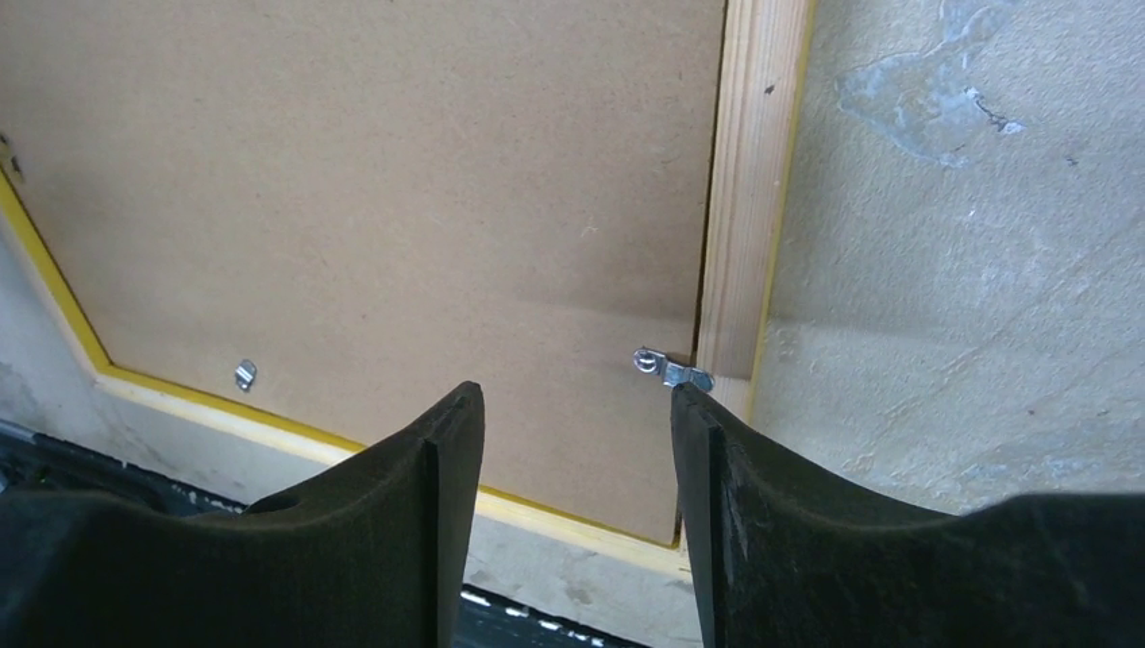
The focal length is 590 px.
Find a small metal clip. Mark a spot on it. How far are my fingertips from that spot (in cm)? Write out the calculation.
Where the fingertips would meet: at (577, 393), depth ≈ 15.0 cm
Small metal clip: at (650, 361), depth ≈ 16.9 cm
Forward = object depth − fingertip depth = 16.9 − 15.0 = 1.9 cm
Right of the fingertips ≈ 2.1 cm
Down from the fingertips ≈ -0.7 cm
Distance = √(forward² + right² + down²) = √(1.9² + 2.1² + (-0.7)²) = 2.9 cm
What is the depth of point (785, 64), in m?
0.115
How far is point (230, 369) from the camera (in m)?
0.265
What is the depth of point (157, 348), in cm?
28.1
